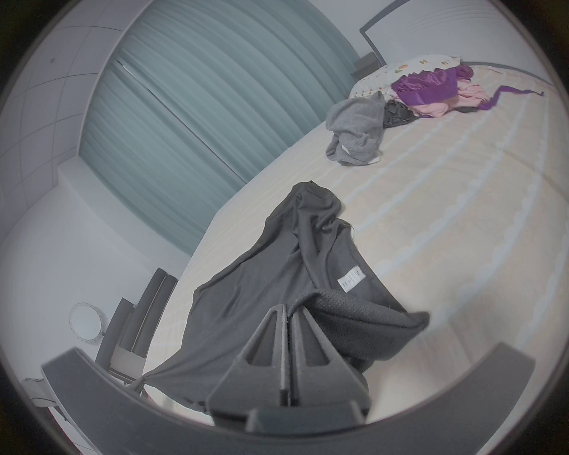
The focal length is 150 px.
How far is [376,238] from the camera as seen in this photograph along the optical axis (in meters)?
0.184

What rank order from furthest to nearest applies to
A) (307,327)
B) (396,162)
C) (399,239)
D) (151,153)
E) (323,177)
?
(151,153) > (323,177) > (396,162) > (399,239) > (307,327)

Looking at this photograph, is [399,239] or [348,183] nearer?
[399,239]

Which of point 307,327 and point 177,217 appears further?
point 177,217

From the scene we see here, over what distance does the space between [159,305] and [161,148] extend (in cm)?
191.6

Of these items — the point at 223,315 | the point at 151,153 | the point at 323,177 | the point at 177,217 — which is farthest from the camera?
the point at 177,217

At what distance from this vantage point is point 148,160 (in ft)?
4.360

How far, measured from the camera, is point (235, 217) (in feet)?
2.449

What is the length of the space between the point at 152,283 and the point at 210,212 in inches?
50.53

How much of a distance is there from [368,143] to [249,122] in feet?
4.386

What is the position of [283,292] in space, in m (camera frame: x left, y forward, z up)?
(0.000, 0.222, -0.098)

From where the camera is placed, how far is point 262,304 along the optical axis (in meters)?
0.237

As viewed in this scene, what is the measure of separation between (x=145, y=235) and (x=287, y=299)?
8.508ft

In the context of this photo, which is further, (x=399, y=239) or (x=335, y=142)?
(x=335, y=142)

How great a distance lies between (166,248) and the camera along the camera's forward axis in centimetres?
201.9

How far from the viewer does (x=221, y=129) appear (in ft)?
4.076

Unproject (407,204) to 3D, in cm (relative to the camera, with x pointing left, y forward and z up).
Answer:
(-17.2, 17.7, 3.2)

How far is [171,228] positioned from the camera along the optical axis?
194.8 centimetres

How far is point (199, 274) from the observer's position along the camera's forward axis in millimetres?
578

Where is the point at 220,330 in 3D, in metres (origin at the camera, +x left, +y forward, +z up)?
(0.128, 0.259, -0.205)

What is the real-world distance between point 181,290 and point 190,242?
5.768ft

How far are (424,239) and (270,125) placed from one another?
1494mm

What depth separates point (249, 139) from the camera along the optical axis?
132.2 cm
